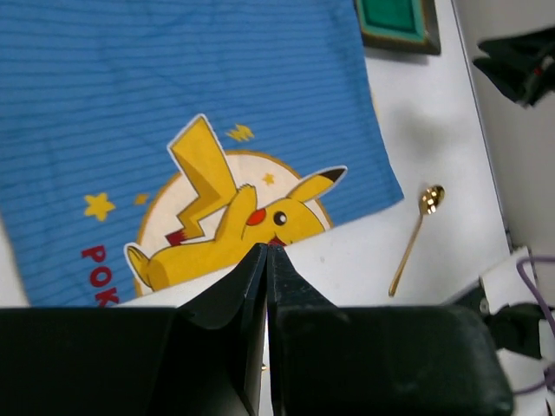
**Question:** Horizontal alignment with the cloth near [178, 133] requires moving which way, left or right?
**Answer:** Left

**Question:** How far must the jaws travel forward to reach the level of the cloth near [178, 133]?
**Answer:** 22.5 cm

